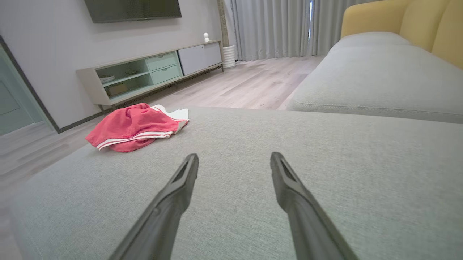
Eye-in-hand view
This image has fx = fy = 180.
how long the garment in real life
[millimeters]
Approx. 246 mm.
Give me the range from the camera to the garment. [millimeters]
Approx. 375 mm.
